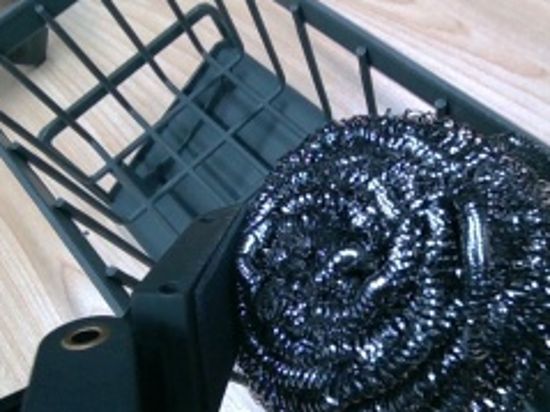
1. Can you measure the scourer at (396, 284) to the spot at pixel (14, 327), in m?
0.221
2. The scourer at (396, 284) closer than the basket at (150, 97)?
yes
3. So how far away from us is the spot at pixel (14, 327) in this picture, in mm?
245
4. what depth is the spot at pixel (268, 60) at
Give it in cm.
27.8
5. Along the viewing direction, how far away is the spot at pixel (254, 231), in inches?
3.6
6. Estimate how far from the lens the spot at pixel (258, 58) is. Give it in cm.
28.2
